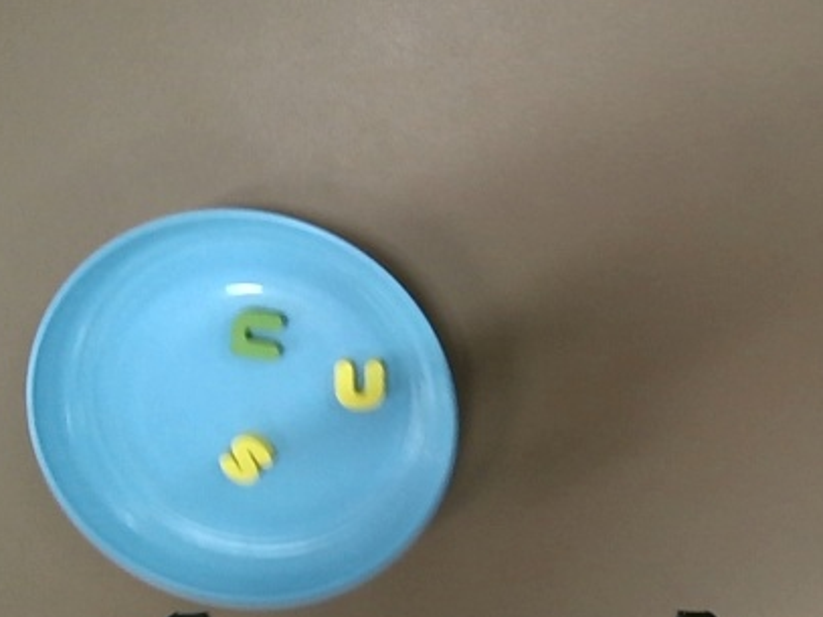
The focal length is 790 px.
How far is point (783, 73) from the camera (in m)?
0.36
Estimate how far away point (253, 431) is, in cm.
38.5
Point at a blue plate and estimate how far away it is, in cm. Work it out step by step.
Pixel: (203, 332)
Edges: (29, 409), (455, 409)
Size in pixels = 455 - 29 = 426 px
Physical size: about 19.7 cm
Depth = focal length * physical size / size in pixels = 790 * 19.7 / 426 = 36.5 cm
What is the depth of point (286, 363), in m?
0.38
